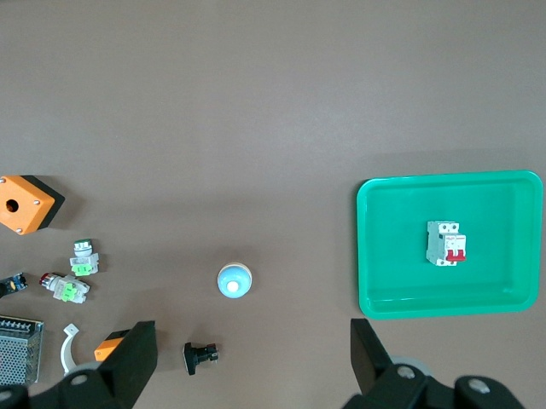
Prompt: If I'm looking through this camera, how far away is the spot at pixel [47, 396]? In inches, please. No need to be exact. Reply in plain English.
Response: The depth of the spot at pixel [47, 396] is 4 inches.

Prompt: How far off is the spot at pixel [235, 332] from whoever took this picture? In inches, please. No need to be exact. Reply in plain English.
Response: Along the camera's viewing axis, the spot at pixel [235, 332] is 25 inches out.

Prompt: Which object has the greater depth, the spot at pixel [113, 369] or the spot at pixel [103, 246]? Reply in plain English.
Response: Of the spot at pixel [113, 369] and the spot at pixel [103, 246], the camera is farther from the spot at pixel [103, 246].

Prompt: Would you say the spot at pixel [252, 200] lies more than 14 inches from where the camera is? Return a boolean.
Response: True

